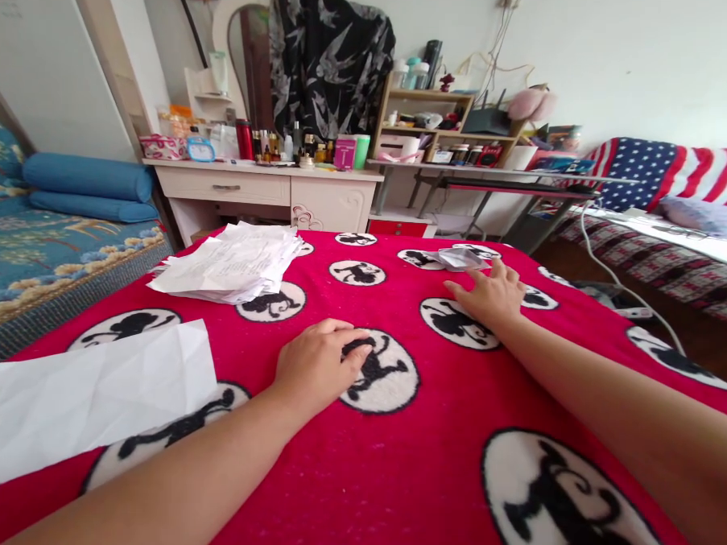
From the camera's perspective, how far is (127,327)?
28.0 cm

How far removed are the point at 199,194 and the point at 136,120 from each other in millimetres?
421

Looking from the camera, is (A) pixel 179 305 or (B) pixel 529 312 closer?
(A) pixel 179 305

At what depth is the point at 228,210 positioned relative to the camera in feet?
4.919

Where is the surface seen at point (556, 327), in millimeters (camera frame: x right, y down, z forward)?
(284, 110, 410)

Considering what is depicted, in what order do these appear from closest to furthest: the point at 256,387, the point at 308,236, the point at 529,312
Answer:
the point at 256,387 → the point at 529,312 → the point at 308,236

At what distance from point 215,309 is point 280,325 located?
11.0 cm

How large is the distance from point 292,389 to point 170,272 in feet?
0.932

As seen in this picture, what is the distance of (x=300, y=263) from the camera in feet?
1.648

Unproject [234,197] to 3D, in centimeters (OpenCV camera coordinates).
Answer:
(-58.2, -45.1, 105.1)

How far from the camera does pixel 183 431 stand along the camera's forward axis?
0.615 feet

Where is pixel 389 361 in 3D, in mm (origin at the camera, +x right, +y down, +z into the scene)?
(28, 137, 294)

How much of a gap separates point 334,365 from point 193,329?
203mm

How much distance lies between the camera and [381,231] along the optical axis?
120.1 centimetres

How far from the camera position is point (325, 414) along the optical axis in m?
0.223

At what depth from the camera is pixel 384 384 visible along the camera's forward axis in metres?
0.265

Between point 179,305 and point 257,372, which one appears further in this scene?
point 179,305

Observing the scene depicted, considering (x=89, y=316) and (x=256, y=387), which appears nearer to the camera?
(x=256, y=387)

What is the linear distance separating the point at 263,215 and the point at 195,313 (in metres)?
1.460

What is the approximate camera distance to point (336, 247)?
0.598 m

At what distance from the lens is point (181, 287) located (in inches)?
11.65

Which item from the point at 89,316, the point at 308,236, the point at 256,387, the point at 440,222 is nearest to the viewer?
the point at 256,387

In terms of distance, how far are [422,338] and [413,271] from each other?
219mm
